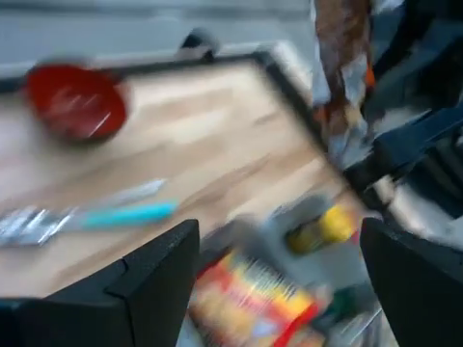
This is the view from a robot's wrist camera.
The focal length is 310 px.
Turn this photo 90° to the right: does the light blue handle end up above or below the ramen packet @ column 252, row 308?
Above
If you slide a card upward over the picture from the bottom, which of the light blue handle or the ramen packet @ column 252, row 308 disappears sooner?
The ramen packet
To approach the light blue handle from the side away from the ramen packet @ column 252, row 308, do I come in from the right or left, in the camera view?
Left
